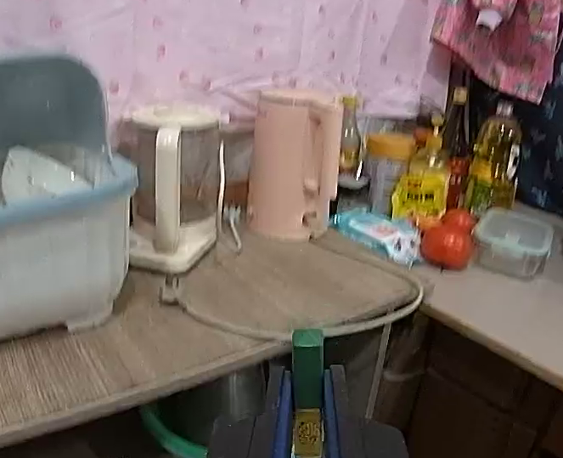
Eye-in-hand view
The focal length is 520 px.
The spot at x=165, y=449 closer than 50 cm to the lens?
no

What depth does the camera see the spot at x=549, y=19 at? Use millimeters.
It's about 1009 mm away.

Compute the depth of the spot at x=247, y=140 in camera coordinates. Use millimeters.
Close to 963 mm.

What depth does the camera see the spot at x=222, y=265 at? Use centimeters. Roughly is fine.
Roughly 79 cm from the viewpoint.

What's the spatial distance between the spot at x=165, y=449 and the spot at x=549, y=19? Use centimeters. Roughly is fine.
They're about 118 cm apart.

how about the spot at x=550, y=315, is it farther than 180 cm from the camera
no

